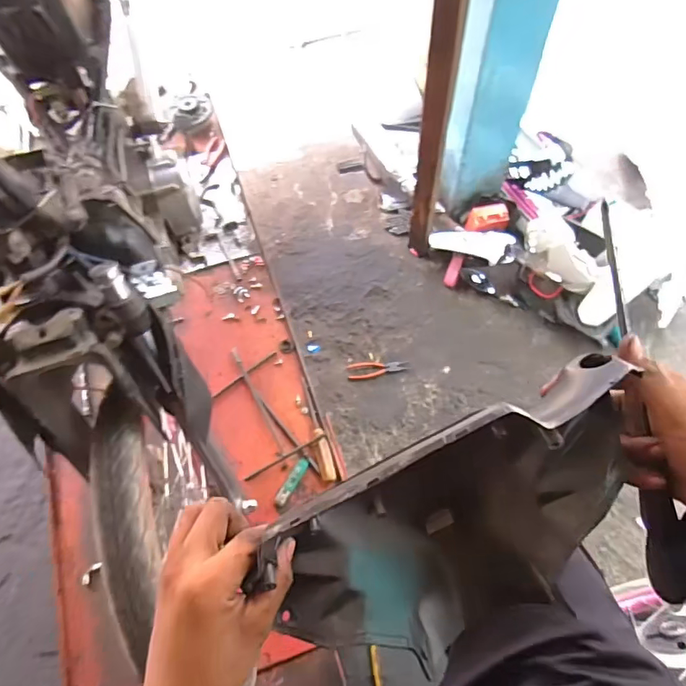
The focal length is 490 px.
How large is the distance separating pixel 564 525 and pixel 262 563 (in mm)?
209

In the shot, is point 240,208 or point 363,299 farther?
point 363,299

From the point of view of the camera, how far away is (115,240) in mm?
582

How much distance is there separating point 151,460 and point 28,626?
93.1cm

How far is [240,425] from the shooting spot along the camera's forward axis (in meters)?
1.12

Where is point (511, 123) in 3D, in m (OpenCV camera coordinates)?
(0.525, -0.682, 1.516)

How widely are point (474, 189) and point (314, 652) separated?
141.3 centimetres

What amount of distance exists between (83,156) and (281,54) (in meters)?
1.85

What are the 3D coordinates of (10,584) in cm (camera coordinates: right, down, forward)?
(-87.8, 63.9, 128.8)

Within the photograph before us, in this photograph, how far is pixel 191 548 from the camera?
31.9 cm

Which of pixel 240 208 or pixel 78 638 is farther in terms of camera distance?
pixel 240 208

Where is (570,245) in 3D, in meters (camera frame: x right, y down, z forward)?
(0.753, -0.323, 1.614)

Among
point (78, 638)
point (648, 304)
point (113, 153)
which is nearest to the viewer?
point (113, 153)

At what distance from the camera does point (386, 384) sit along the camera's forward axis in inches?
61.77

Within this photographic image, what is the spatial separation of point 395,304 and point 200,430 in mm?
1169

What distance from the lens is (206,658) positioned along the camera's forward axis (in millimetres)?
292

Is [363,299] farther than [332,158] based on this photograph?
No

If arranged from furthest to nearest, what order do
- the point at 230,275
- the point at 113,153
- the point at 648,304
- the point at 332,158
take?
the point at 332,158 → the point at 648,304 → the point at 230,275 → the point at 113,153

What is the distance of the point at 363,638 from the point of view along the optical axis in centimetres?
36.7

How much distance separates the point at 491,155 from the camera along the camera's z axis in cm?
157.3

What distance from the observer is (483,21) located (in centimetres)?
120.3

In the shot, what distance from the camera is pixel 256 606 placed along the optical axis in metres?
0.32

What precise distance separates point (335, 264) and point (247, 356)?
0.75m
